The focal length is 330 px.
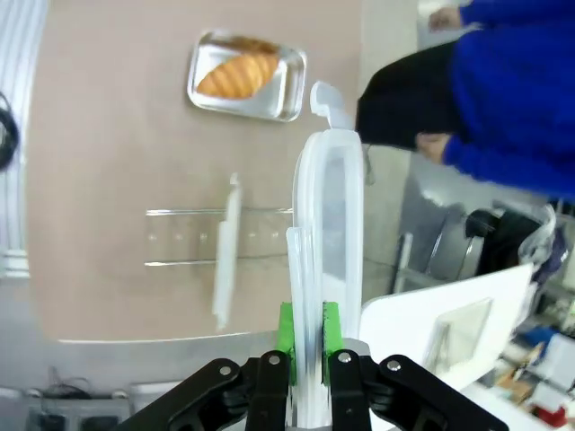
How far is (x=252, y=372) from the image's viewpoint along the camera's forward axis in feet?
0.336

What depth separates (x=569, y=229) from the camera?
330.4 cm

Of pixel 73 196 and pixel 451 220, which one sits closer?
pixel 73 196

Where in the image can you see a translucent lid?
(328, 224)

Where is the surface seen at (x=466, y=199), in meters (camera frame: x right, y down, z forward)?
(1.393, -0.189, 2.268)

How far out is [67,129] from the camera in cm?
40.6

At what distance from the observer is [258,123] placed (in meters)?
0.540

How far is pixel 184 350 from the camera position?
153.9 cm

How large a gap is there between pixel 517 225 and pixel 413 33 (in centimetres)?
140.0

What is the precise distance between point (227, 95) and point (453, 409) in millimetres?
501

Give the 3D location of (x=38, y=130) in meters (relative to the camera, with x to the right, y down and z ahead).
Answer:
(-0.386, -0.144, 0.383)

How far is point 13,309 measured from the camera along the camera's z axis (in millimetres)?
1103

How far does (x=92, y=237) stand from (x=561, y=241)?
232.2 cm

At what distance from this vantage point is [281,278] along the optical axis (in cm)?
62.6

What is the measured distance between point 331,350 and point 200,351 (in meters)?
1.669

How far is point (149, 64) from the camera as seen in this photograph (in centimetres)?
43.9

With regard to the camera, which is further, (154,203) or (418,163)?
(418,163)

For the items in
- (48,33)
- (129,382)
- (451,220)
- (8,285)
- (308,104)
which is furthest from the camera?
(451,220)
